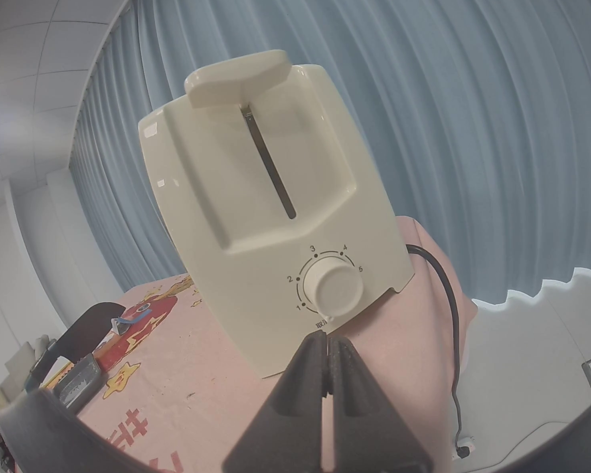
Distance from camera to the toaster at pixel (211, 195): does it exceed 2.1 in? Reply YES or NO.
YES.
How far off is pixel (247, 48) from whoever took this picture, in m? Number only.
0.647
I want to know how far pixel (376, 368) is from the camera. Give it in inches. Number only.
3.5
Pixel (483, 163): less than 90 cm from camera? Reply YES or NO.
YES.
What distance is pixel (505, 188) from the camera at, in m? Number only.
0.494
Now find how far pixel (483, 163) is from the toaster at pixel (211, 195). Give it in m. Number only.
0.819
